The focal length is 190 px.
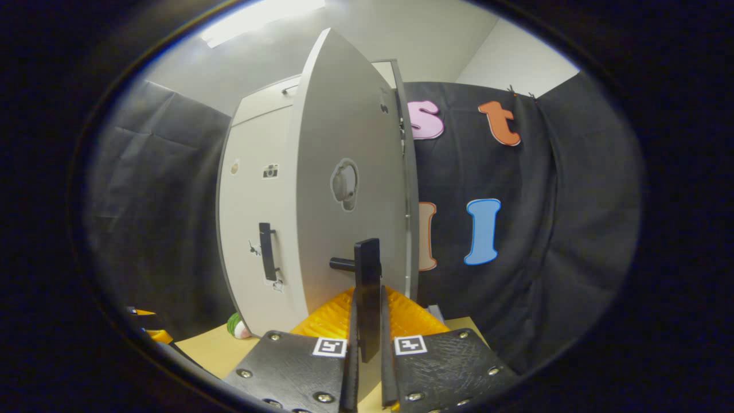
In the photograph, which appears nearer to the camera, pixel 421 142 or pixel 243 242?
pixel 243 242

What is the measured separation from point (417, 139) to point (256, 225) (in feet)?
2.126

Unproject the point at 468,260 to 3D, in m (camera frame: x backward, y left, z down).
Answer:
(-0.624, -0.394, 0.222)

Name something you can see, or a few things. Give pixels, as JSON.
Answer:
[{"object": "door", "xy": [343, 172]}]

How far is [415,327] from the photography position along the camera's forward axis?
7.7 cm

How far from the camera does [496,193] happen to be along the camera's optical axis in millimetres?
582

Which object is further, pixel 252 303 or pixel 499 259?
pixel 499 259

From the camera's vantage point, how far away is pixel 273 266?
310 mm

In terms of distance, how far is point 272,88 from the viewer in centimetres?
37.8

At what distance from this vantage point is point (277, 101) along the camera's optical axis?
1.209 ft

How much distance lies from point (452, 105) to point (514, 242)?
712 mm

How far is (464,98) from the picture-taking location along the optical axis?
23.92 inches

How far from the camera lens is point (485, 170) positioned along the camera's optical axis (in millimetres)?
591

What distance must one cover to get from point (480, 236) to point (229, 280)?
86.3 centimetres

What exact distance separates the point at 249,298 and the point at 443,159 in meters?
0.825

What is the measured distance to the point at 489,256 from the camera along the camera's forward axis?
23.65 inches

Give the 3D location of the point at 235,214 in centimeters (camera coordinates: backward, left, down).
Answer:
(-36.4, 32.2, 0.9)
